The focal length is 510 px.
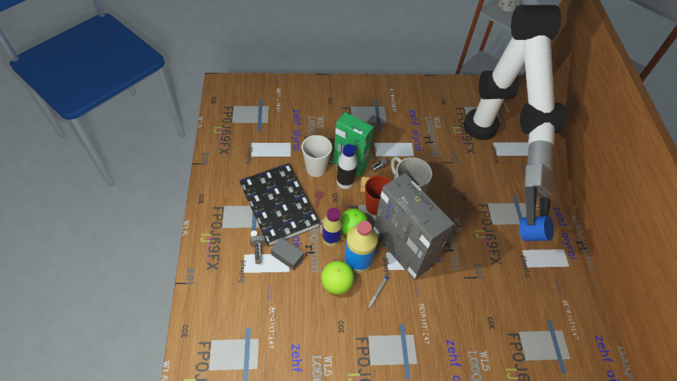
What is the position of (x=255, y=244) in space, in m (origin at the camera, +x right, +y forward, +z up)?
(-0.198, 1.201, -0.128)

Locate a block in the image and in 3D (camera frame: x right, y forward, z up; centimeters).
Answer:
(287, 253), at (-11.9, 118.3, -14.7)

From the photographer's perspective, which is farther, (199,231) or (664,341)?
(199,231)

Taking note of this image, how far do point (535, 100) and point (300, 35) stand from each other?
1.861 meters

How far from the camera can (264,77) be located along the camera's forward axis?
1539 mm

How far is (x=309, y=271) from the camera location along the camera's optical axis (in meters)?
1.195

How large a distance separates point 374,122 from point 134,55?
109.6 centimetres

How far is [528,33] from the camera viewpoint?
1094 millimetres

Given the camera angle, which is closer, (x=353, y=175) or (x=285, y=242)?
(x=285, y=242)

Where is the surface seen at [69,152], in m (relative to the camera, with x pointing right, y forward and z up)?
(-1.207, 2.280, 0.171)

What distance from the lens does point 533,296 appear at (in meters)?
1.189

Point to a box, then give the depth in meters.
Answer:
(354,137), 1.236 meters

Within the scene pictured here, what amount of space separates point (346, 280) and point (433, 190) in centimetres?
37.7

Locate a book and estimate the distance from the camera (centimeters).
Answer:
[279,204], 126.9 centimeters

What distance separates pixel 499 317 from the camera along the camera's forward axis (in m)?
1.157

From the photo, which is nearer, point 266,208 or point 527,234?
point 527,234

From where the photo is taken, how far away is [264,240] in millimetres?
1204

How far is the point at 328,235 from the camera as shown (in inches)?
46.90

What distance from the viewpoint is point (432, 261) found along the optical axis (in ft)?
3.839

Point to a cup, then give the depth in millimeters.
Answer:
(375, 192), 1294 millimeters

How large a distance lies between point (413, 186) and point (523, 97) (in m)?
0.667
